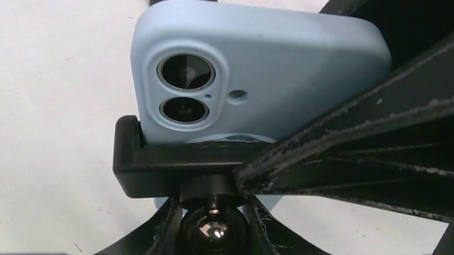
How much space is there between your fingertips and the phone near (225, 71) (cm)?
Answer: 7.5 cm
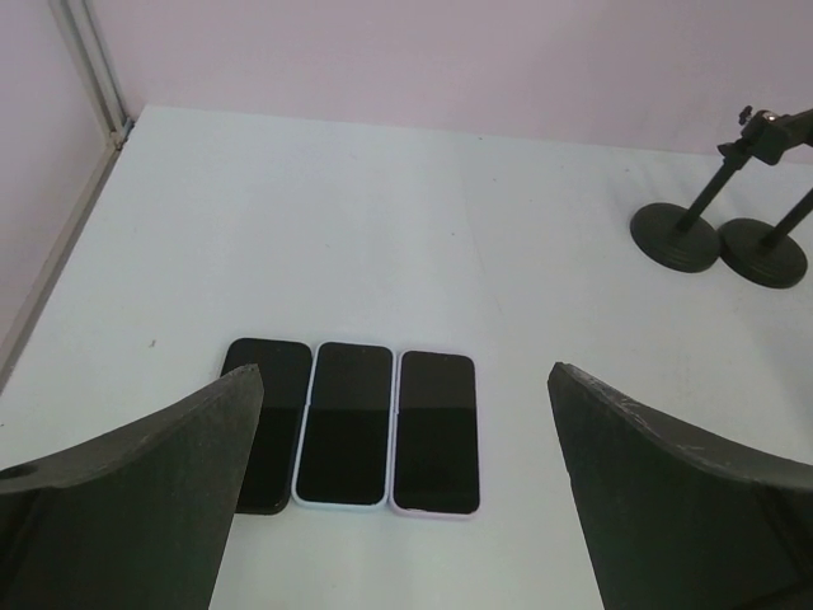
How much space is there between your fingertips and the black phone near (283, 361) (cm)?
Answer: 32.0 cm
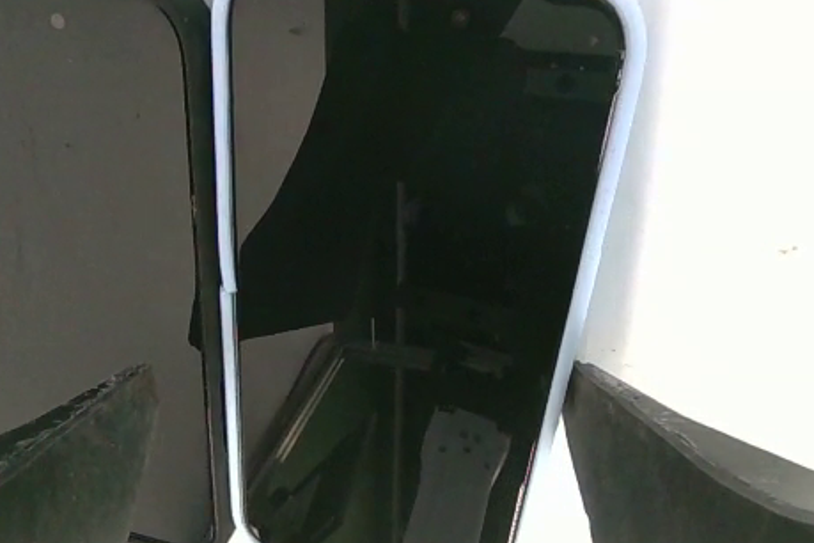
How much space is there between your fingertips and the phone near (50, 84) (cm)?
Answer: 8.8 cm
